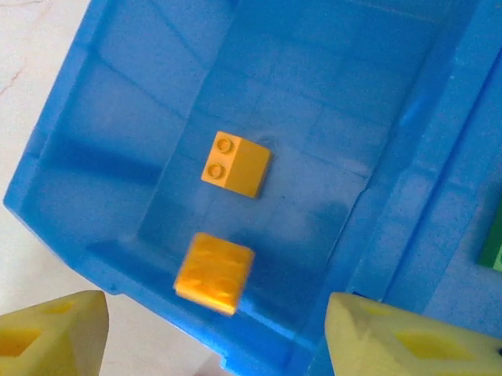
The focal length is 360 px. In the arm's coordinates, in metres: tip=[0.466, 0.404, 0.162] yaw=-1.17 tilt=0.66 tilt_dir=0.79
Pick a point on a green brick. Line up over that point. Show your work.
Green brick: at (496, 240)
Where the gripper would land: (277, 263)
Error right in the image ≈ 0.112 m
Error up in the image ≈ 0.016 m
Image right, in the arm's axes = (cos(yaw), sin(yaw)) = (cos(-1.17), sin(-1.17)) = (0.390, -0.921)
Image up, in the arm's axes = (-sin(yaw), cos(yaw)) = (0.921, 0.390)
Move = error right × image right + error up × image up = 0.112 × (0.390, -0.921) + 0.016 × (0.921, 0.390) = (0.058, -0.097) m
Goal = tip + move = (0.466, 0.404) + (0.058, -0.097) = (0.524, 0.307) m
Length of the move = √(0.058² + (-0.097)²) = 0.113 m
Already lined up (within 0.02 m)? 0.113 ≥ 0.02, so no
